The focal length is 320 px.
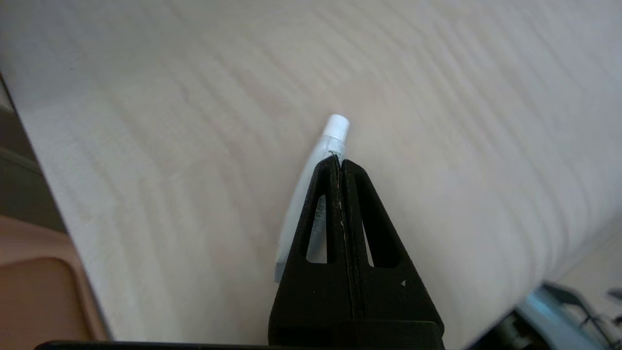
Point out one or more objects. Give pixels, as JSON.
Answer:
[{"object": "white tube", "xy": [300, 200]}]

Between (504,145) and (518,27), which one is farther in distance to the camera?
(518,27)

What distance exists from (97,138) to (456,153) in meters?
0.156

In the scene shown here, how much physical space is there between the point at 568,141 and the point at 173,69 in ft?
0.613

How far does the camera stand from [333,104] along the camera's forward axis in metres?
0.143

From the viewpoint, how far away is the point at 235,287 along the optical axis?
125mm

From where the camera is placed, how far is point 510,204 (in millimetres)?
133

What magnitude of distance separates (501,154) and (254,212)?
0.112 metres

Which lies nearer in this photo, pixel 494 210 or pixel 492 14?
pixel 494 210

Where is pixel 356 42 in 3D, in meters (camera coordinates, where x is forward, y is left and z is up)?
(0.152, -0.022, 0.065)

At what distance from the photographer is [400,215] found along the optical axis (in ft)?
0.432

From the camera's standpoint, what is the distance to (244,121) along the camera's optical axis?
0.141 m

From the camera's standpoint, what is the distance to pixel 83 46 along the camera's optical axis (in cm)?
14.8

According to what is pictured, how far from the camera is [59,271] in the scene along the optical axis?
411 millimetres

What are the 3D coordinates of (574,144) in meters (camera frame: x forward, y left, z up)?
(0.145, -0.122, 0.016)

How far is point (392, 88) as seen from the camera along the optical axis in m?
0.146
